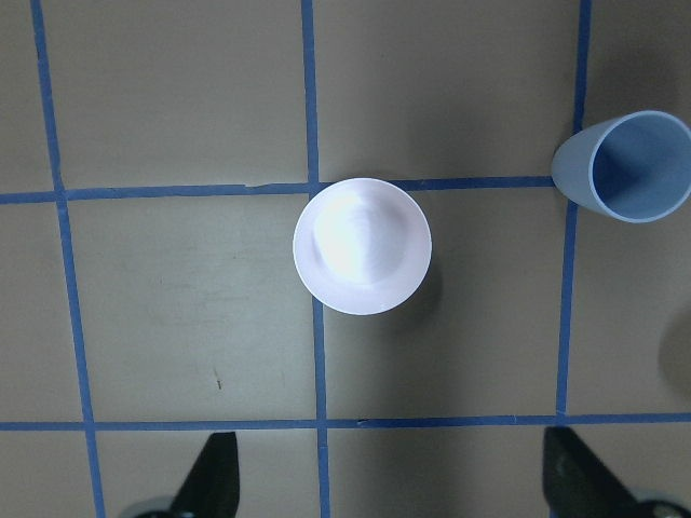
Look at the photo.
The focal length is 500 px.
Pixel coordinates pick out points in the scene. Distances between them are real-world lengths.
the spot at pixel (382,87) → the spot at pixel (332,274) length: 0.18 m
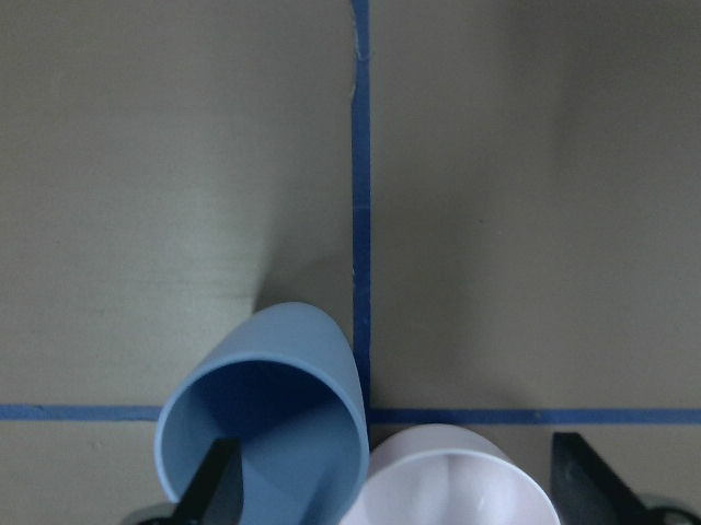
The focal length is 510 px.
the spot at pixel (633,500) → the spot at pixel (106,23) length: 0.29 m
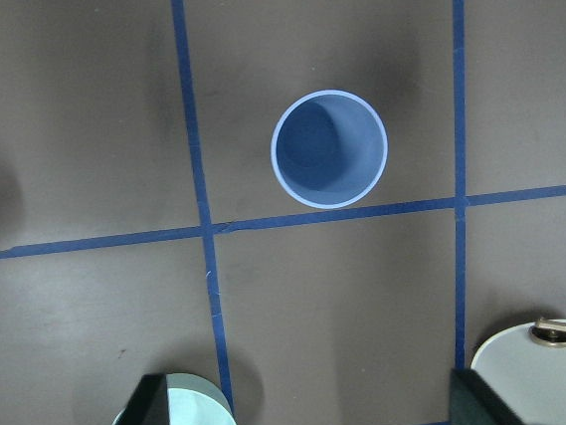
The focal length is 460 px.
the spot at pixel (506,304) → the spot at pixel (264,295) length: 0.24 m
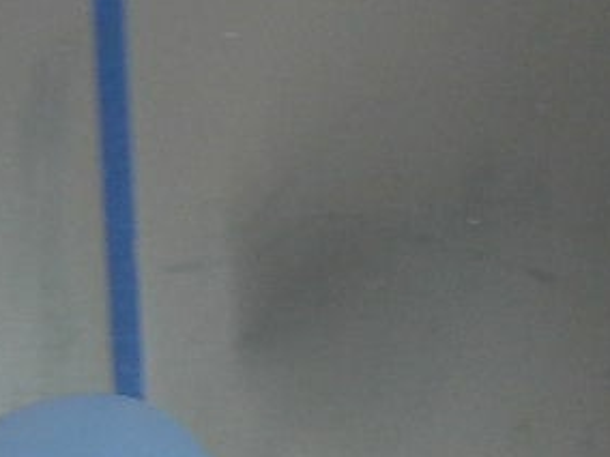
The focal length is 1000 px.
the spot at pixel (95,277) → the spot at pixel (454,95) length: 0.12 m
